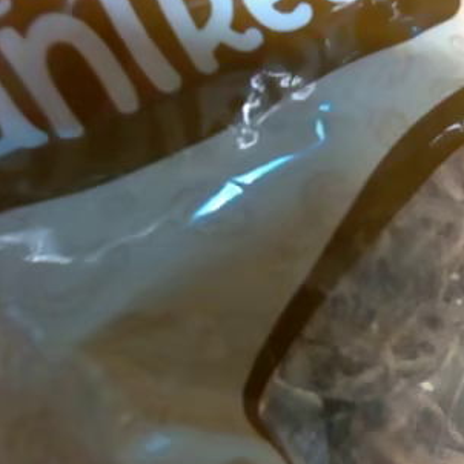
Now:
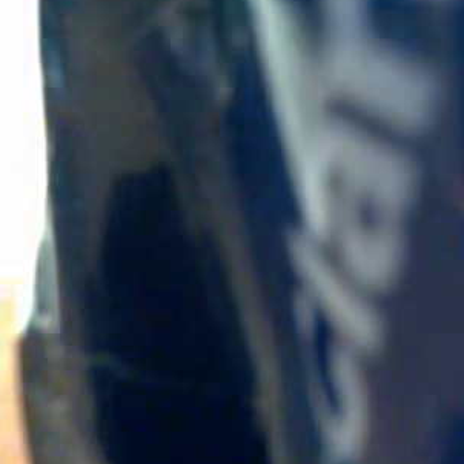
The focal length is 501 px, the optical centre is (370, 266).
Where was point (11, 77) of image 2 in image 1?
out of view
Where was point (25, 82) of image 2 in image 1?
out of view
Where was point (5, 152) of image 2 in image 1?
out of view
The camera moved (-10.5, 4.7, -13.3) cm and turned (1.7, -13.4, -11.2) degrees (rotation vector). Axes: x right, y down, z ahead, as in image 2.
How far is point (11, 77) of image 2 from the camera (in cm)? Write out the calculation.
Same point in image 1: out of view, so can't triangulate
Estimated depth ≈ 39.1 cm
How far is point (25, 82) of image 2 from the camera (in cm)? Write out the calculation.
Same point in image 1: out of view, so can't triangulate
Estimated depth ≈ 39.8 cm
